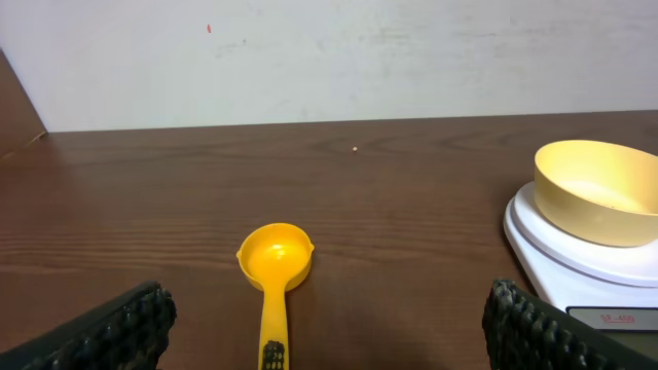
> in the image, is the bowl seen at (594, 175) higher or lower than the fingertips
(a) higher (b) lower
(a) higher
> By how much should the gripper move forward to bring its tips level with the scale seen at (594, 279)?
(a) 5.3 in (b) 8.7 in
(a) 5.3 in
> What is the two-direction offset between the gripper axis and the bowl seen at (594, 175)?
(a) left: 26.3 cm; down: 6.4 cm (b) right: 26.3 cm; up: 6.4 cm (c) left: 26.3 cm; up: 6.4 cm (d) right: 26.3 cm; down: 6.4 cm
(d) right: 26.3 cm; down: 6.4 cm
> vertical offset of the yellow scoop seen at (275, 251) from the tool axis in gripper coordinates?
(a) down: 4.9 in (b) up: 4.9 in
(a) down: 4.9 in
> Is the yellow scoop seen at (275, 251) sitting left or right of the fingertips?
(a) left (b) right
(a) left
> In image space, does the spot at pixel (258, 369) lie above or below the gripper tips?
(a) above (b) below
(b) below
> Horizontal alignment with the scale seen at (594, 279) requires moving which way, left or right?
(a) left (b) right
(b) right
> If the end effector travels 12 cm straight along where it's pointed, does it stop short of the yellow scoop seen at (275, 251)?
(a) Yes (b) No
(a) Yes
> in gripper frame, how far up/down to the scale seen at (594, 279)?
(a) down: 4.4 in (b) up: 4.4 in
(a) down: 4.4 in
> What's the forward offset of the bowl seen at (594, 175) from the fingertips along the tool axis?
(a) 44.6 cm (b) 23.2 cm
(b) 23.2 cm
